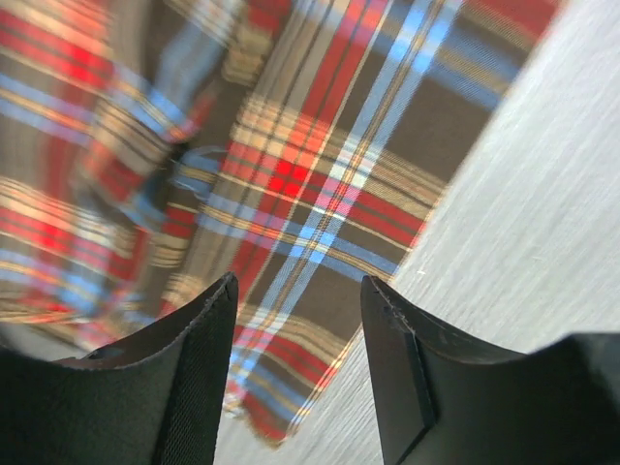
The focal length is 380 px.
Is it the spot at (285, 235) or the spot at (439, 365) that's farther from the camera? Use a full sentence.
Between the spot at (439, 365) and the spot at (285, 235), the one that lies farther from the camera is the spot at (285, 235).
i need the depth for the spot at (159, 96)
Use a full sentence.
Relative to the camera, the spot at (159, 96) sits at a depth of 195 mm.
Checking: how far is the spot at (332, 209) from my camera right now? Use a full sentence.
The z-distance from the camera to the spot at (332, 209) is 205 mm.
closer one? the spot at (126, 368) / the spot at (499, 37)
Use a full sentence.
Of the spot at (126, 368) and the spot at (499, 37), nearest the camera position is the spot at (126, 368).
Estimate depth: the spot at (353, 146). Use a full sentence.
The spot at (353, 146) appears at a camera distance of 189 mm.
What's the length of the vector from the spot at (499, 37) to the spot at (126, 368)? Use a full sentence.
The distance separating the spot at (499, 37) and the spot at (126, 368) is roughly 194 mm.
